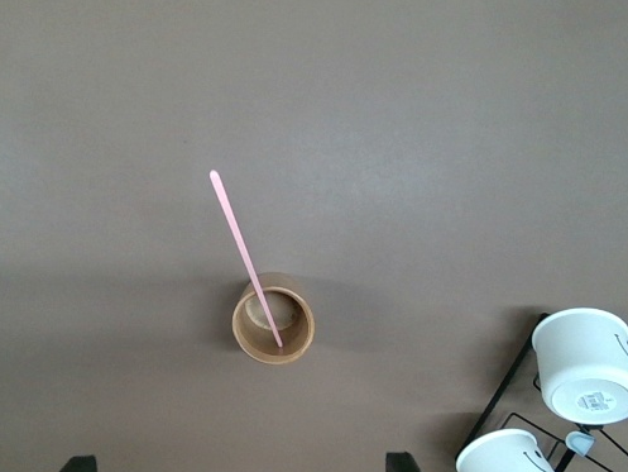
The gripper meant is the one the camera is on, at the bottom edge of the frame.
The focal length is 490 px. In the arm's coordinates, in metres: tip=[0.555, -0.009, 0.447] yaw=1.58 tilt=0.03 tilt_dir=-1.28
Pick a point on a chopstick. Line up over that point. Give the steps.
Chopstick: pixel (241, 248)
Spot straight below the gripper: (272, 289)
Gap right in the picture ≈ -0.038 m
Gap up in the picture ≈ 0.047 m
Picture right, in the arm's axes = (cos(yaw), sin(yaw)) = (cos(1.58), sin(1.58)) = (-0.009, 1.000)
Picture up, in the arm's axes = (-sin(yaw), cos(yaw)) = (-1.000, -0.009)
Move = gap right × picture right + gap up × picture up = -0.038 × (-0.009, 1.000) + 0.047 × (-1.000, -0.009) = (-0.047, -0.038) m
New position = tip + move = (0.555, -0.009) + (-0.047, -0.038) = (0.508, -0.047) m
Length of the move = √((-0.047)² + (-0.038)²) = 0.060 m
Already lined up (within 0.02 m)? 0.060 ≥ 0.02, so no
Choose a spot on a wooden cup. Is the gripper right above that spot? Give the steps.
Wooden cup: pixel (273, 325)
Spot straight below the gripper: (272, 289)
Gap right in the picture ≈ 0.001 m
Gap up in the picture ≈ -0.043 m
Picture right, in the arm's axes = (cos(yaw), sin(yaw)) = (cos(1.58), sin(1.58)) = (-0.009, 1.000)
Picture up, in the arm's axes = (-sin(yaw), cos(yaw)) = (-1.000, -0.009)
Move = gap right × picture right + gap up × picture up = 0.001 × (-0.009, 1.000) + (-0.043) × (-1.000, -0.009) = (0.043, 0.001) m
New position = tip + move = (0.555, -0.009) + (0.043, 0.001) = (0.598, -0.008) m
Length of the move = √(0.043² + 0.001²) = 0.043 m
Lined up (within 0.02 m)? 0.043 ≥ 0.02, so no
